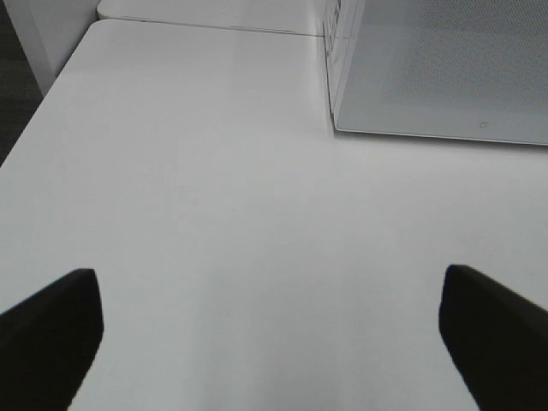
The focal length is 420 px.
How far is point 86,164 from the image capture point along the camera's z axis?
1.533ft

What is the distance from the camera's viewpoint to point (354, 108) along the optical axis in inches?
19.23

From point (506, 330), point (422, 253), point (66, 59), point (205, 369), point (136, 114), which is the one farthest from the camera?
point (66, 59)

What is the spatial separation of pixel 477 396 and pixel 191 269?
12.25 inches

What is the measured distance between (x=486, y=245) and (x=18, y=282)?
0.443 metres

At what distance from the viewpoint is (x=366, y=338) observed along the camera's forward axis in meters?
0.358

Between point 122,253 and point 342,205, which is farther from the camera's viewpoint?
point 342,205

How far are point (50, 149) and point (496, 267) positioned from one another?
48.9cm

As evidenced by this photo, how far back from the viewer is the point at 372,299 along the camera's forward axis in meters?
0.384

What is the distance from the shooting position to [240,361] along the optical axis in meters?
0.336

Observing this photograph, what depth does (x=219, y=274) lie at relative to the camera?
38.7 centimetres

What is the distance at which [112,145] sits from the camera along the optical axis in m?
0.492

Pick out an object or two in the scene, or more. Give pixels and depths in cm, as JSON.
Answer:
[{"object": "shut microwave", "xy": [445, 69], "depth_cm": 45.0}]

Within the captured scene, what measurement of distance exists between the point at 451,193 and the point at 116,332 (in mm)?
371

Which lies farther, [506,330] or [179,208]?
[179,208]

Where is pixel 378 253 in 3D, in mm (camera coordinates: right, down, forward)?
(105, 66, 419)

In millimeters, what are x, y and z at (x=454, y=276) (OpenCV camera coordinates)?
(49, 24, 114)

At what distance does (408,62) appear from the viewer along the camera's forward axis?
1.459ft
